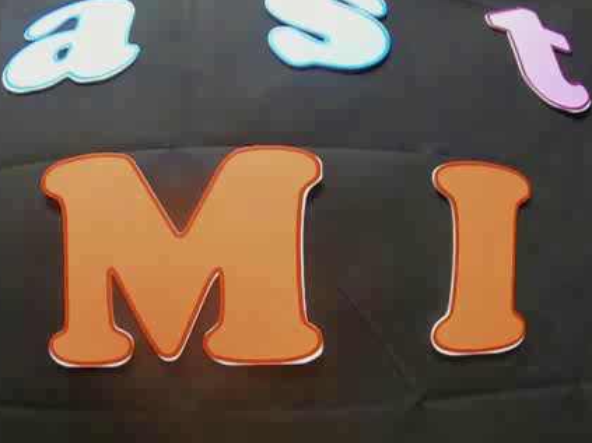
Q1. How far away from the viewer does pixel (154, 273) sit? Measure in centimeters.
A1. 61.1

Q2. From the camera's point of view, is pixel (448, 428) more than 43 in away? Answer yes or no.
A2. No.

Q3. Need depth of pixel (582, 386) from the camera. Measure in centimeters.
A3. 75.2

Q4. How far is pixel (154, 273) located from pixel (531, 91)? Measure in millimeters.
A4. 873

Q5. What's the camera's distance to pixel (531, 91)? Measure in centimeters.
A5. 86.2

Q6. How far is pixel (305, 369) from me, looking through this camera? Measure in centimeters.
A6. 64.2

